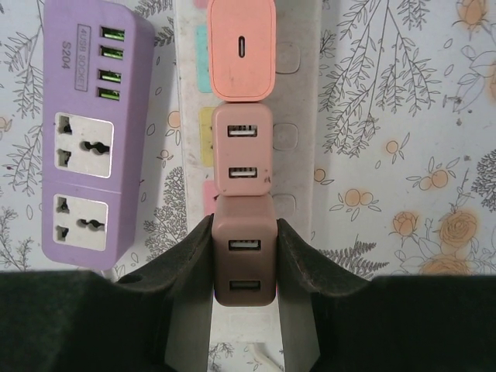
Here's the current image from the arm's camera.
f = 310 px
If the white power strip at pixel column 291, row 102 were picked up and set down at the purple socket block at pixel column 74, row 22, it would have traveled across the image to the left.
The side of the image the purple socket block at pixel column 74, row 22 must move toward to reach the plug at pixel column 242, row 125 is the right.
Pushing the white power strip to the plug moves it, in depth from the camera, closer
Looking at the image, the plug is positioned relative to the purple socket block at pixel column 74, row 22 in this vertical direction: down.
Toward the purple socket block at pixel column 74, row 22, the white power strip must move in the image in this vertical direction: up.
